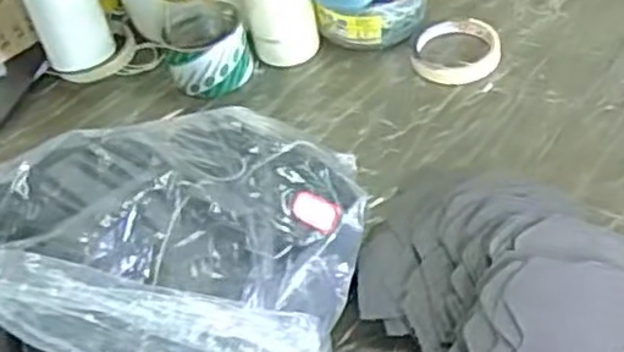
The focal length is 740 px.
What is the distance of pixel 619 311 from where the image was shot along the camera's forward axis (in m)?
0.486

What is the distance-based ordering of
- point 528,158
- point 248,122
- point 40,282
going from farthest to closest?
point 528,158
point 248,122
point 40,282

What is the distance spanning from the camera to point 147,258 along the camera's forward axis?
451 millimetres

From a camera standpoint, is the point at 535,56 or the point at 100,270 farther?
the point at 535,56

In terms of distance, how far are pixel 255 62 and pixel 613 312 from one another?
0.457 metres

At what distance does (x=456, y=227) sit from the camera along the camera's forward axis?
0.527m

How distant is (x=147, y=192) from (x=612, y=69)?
1.502 ft

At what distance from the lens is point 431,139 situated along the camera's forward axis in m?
0.676

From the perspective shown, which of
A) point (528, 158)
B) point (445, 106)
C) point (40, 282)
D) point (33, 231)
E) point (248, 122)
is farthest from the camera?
point (445, 106)

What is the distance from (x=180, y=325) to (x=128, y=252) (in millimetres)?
55

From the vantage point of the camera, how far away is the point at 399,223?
0.570 meters

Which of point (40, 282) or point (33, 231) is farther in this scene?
point (33, 231)

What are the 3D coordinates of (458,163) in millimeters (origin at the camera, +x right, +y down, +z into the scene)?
(130, -11, 649)

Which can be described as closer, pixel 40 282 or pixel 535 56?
pixel 40 282

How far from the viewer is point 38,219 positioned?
485 mm

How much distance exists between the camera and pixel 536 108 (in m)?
0.670

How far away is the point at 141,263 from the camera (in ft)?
1.472

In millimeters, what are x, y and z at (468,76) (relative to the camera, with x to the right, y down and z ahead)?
(155, -98, 715)

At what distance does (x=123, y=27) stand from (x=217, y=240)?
473mm

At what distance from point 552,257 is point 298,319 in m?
0.173

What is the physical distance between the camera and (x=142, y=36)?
33.82 inches

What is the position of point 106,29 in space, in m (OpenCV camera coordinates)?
(-0.212, -0.156, 0.812)

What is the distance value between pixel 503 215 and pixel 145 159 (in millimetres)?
241
